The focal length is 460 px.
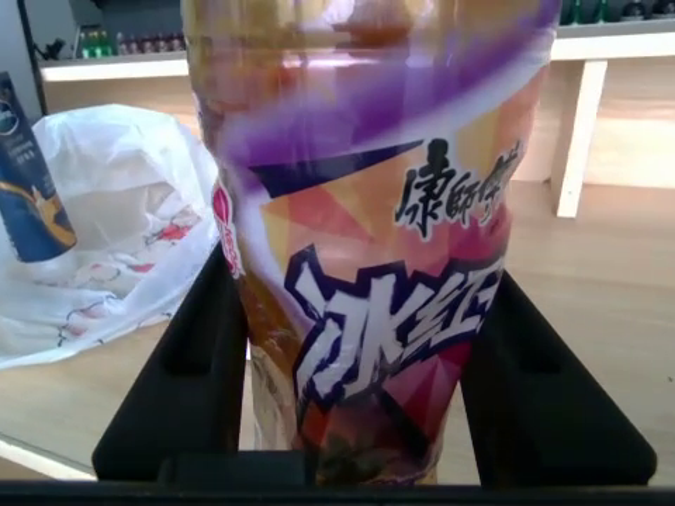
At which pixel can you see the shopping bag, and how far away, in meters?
(49, 281), 0.443 meters

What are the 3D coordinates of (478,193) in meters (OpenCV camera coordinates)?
(0.021, -0.009, 0.071)

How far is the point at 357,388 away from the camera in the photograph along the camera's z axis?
0.08 metres

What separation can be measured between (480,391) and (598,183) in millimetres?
562

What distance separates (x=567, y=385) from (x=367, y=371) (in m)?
0.03

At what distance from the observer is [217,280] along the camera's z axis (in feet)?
0.34

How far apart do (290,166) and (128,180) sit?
54.5 centimetres

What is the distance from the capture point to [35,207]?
0.41m

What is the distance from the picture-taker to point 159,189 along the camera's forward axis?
0.56 meters

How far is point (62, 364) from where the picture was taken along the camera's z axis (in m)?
0.34

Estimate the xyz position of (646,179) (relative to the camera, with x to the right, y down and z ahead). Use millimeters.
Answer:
(349, -84, 546)

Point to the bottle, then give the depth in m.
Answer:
(373, 241), 0.070 m

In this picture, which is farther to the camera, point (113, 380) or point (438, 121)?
point (113, 380)

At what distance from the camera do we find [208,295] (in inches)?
3.87

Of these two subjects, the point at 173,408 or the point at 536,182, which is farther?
the point at 536,182

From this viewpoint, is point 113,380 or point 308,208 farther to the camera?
point 113,380

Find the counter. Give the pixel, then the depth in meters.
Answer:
[653, 309], 0.358 meters

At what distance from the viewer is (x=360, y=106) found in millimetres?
60

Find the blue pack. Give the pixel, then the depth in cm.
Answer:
[13,167], 39.4 cm

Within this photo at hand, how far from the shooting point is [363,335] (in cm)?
7.8

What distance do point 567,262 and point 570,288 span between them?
0.04 meters
